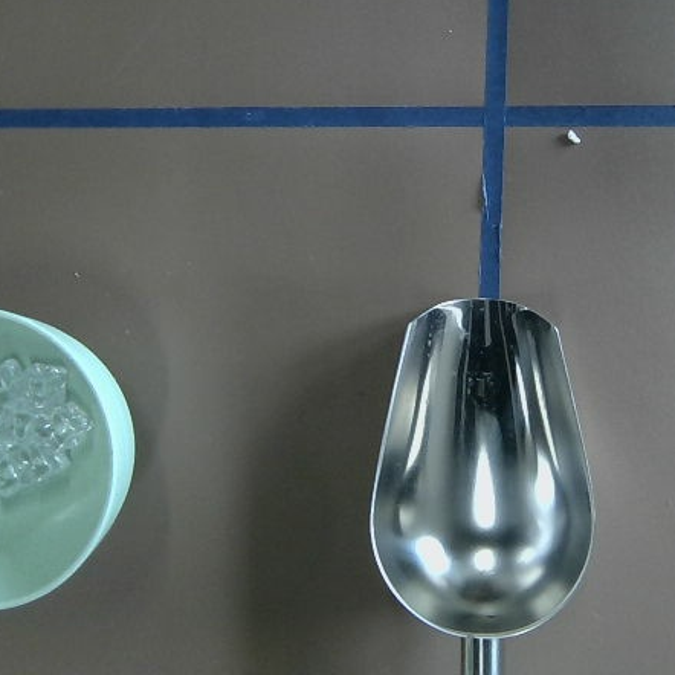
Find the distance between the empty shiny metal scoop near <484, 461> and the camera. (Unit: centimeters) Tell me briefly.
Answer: The depth of the empty shiny metal scoop near <484, 461> is 32.3 cm.
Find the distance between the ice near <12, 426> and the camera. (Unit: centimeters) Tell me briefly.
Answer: The depth of the ice near <12, 426> is 35.9 cm.
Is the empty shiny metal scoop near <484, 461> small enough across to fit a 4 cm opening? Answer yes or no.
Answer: no
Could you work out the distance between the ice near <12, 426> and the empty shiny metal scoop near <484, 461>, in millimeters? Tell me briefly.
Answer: The ice near <12, 426> and the empty shiny metal scoop near <484, 461> are 241 mm apart.
